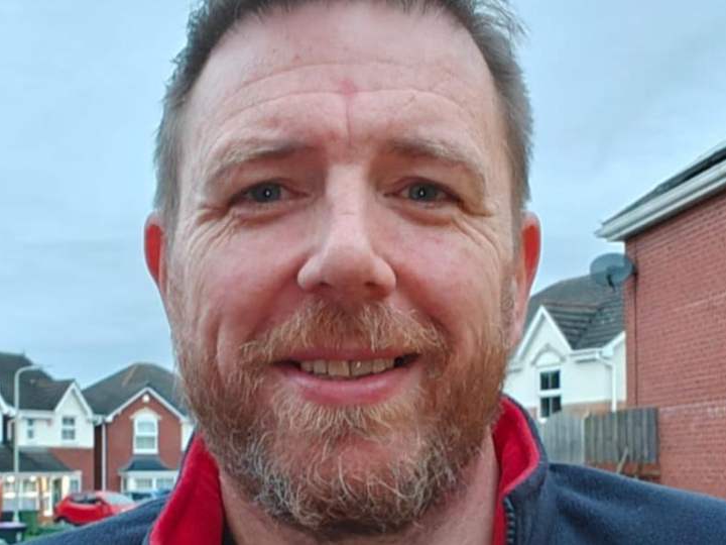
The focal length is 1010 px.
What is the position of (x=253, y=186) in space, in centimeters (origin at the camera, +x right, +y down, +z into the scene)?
(-22, -17, 201)

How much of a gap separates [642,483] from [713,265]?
11.8 m

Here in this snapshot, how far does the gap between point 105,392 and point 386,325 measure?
5661cm

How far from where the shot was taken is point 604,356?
26837 millimetres

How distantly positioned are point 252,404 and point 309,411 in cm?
13

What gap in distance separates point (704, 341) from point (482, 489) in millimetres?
12346

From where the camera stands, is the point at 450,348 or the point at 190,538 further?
the point at 190,538

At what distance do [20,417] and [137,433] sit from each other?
8.10m

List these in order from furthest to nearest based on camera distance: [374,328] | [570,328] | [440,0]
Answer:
[570,328]
[440,0]
[374,328]

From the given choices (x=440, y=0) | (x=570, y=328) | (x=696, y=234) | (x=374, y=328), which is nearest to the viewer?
(x=374, y=328)

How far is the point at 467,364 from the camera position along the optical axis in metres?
1.90

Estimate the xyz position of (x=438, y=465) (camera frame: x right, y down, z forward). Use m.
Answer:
(0.14, 0.36, 1.87)

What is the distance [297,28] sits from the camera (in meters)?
2.09

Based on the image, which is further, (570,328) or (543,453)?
(570,328)

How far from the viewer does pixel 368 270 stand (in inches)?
70.7

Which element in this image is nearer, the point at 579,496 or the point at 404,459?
the point at 404,459

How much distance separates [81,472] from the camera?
47455 millimetres

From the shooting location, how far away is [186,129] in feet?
7.42

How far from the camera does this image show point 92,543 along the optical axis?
2.47 m

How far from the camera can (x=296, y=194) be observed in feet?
6.44

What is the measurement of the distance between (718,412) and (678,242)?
2.59 metres

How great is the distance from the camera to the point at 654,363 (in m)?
15.2

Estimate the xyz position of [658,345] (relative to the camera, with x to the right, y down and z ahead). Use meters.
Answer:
(4.44, 1.10, 15.10)
